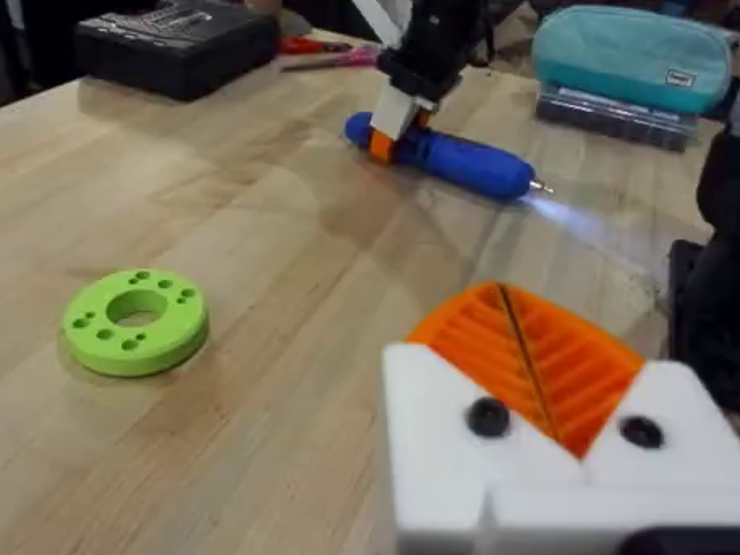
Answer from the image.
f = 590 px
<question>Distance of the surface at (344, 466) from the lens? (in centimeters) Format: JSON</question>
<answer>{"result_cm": 33.0}</answer>
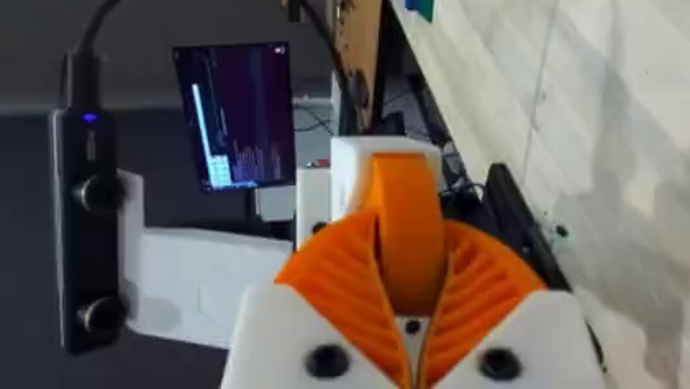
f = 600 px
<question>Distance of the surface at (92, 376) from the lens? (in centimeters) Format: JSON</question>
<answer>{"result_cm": 289.9}</answer>
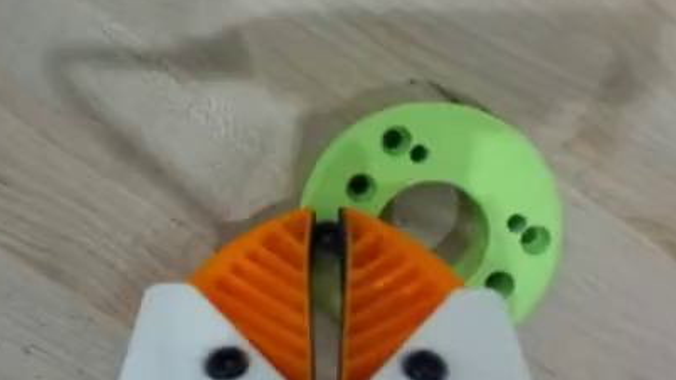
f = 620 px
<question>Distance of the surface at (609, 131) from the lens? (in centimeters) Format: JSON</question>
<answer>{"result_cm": 22.7}</answer>
